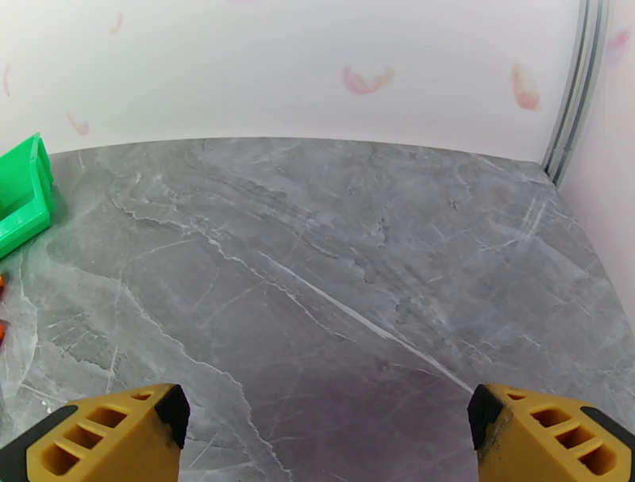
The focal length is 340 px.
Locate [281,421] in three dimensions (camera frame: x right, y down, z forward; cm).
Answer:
(-2.5, 10.2, 16.9)

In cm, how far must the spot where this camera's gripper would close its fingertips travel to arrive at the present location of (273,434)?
9.9

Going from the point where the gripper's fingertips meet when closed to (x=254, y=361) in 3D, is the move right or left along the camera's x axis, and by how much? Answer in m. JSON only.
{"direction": "left", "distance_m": 0.047}

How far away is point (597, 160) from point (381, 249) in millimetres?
345

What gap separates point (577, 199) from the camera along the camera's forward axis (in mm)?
365

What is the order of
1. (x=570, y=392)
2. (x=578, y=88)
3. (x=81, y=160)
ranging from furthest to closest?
(x=81, y=160), (x=578, y=88), (x=570, y=392)

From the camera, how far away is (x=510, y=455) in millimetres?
61

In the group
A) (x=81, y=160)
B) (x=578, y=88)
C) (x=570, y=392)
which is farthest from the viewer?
(x=81, y=160)

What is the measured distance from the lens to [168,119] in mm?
427

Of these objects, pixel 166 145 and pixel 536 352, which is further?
pixel 166 145

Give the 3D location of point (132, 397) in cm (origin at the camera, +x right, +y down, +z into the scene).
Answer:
(-5.4, 4.3, 7.3)

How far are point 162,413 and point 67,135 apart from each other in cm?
61.2

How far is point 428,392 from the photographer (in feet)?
0.598

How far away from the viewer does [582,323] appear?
21.0 centimetres

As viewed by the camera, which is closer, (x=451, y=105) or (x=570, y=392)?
(x=570, y=392)

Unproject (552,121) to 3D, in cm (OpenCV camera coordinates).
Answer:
(33.8, -18.1, 38.0)

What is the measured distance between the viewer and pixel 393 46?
349mm

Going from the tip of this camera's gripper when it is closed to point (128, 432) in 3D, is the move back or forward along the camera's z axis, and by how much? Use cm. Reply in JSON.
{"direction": "back", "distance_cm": 3.3}

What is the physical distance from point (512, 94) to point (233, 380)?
0.462m

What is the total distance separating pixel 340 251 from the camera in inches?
10.54

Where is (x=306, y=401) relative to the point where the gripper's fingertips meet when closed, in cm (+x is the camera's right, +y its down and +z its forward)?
(-1.3, 4.4, 8.9)

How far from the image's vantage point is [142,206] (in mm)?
308

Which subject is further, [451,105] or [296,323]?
[451,105]

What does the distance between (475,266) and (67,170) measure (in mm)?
551

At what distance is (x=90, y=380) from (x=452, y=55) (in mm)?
497

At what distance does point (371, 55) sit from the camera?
14.14 inches

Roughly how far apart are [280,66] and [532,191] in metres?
0.352
